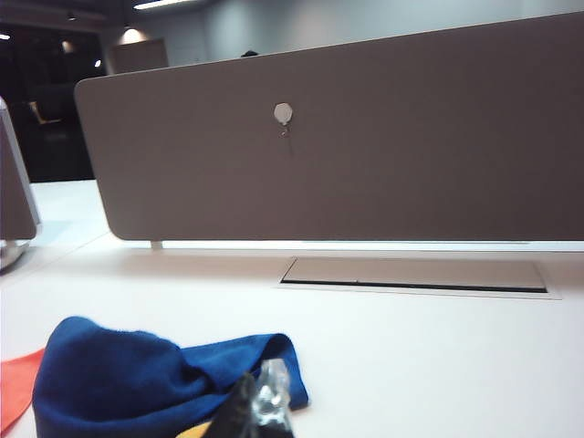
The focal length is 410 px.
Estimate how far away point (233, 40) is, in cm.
368.9
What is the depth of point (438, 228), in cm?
68.5
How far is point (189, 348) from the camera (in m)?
0.489
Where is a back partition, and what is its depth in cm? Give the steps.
Location: (365, 137)
Opposite edges: (329, 47), (329, 239)
Apparent span = 239 − 47 = 192 px
Real span ≈ 31.8 cm
Depth = focal length × real span / apparent span = 410 × 31.8 / 192 = 67.9 cm
